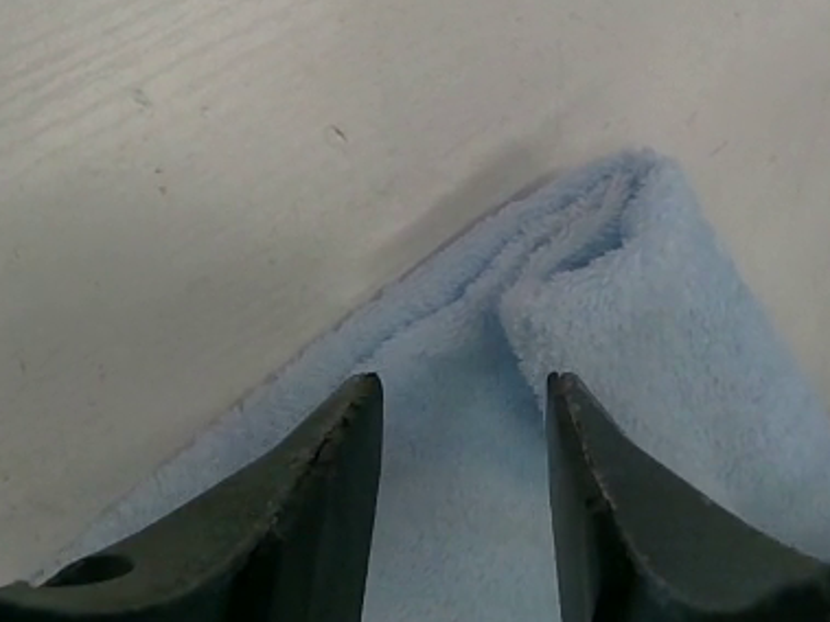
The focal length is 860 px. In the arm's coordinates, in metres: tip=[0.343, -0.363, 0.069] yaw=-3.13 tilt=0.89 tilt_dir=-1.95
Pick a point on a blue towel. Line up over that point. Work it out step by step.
Blue towel: at (598, 279)
Going straight down, the gripper lands at: (380, 342)
Gap right in the image ≈ 0.043 m
Gap up in the image ≈ 0.016 m
Image right, in the arm's axes = (cos(yaw), sin(yaw)) = (cos(-3.13), sin(-3.13)) = (-1.000, -0.012)
Image up, in the arm's axes = (-sin(yaw), cos(yaw)) = (0.012, -1.000)
Move = gap right × image right + gap up × image up = 0.043 × (-1.000, -0.012) + 0.016 × (0.012, -1.000) = (-0.043, -0.017) m
Target = tip + move = (0.343, -0.363) + (-0.043, -0.017) = (0.300, -0.380) m
Distance to move = √((-0.043)² + (-0.017)²) = 0.046 m
Lined up before the move (within 0.02 m)? 0.046 ≥ 0.02, so no
